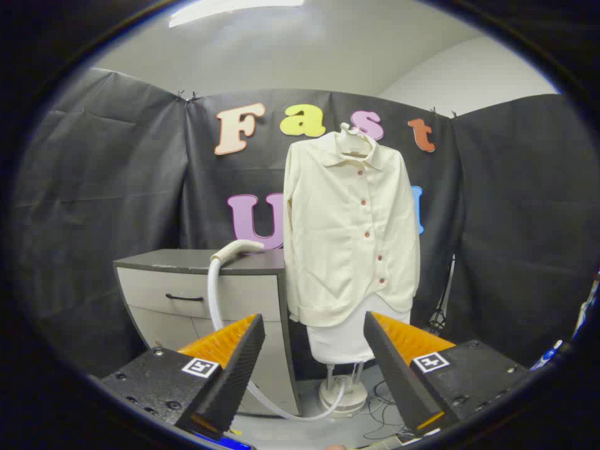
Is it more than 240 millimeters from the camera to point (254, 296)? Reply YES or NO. YES
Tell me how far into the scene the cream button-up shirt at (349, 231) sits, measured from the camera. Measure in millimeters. 543 millimeters from the camera.
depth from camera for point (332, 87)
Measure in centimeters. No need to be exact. Maybe 145 centimeters.
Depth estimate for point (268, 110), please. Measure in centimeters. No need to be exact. Roughly 91 centimeters.
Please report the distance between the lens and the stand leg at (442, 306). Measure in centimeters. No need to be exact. It's 110 centimeters away.
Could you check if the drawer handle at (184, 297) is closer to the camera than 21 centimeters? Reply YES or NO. NO
